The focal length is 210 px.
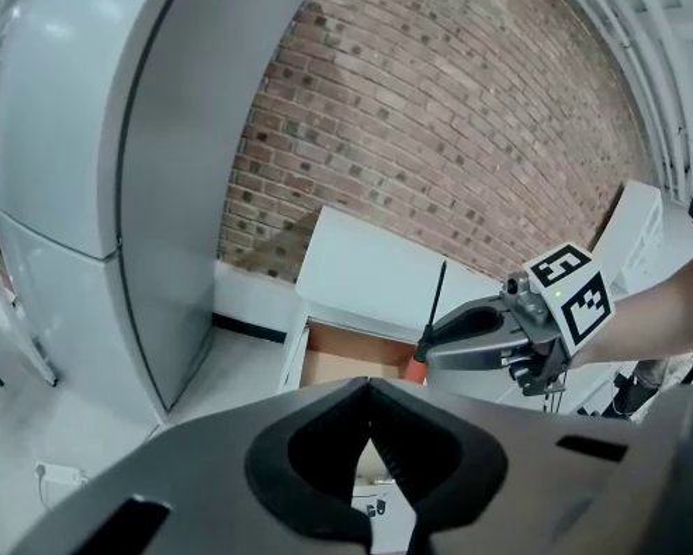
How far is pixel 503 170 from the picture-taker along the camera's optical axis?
29.73 inches

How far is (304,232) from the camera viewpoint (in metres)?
0.86

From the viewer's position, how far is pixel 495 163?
74.0cm

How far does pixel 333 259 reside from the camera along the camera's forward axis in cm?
44.0

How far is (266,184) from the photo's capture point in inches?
29.80

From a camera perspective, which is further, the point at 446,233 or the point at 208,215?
the point at 446,233

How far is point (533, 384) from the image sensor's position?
169 mm

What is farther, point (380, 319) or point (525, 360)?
point (380, 319)

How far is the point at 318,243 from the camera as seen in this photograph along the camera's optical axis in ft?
1.54

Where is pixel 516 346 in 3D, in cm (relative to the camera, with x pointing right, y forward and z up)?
(15.4, 15.3, -6.4)

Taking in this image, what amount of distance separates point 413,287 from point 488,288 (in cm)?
56.5

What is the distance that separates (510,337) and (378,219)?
2.487ft

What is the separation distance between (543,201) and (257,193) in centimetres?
139.5

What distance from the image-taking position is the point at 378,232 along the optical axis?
80.1 centimetres

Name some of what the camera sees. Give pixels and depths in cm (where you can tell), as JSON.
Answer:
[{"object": "drawer", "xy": [335, 353], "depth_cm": 52.4}, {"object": "shaft", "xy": [436, 299]}, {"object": "brick wall", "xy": [454, 100], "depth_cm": 61.6}]

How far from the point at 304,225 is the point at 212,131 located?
0.47 metres

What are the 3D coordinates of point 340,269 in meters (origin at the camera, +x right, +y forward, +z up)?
(-0.011, 0.415, 0.016)

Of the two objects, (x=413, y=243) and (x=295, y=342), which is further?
(x=413, y=243)
